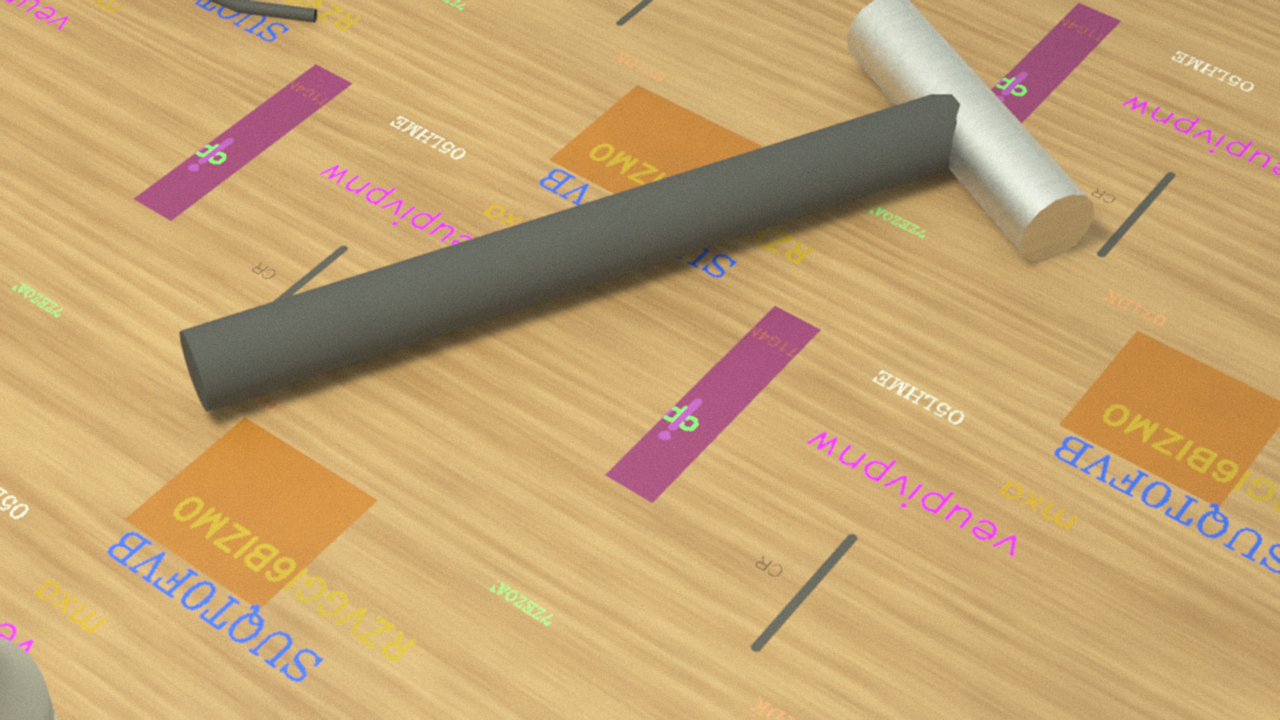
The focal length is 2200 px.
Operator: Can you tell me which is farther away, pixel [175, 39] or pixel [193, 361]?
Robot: pixel [175, 39]
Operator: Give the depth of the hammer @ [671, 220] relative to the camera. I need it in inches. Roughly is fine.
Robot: 26
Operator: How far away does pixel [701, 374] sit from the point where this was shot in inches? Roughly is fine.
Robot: 26
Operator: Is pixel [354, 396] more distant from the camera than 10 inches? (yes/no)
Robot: yes
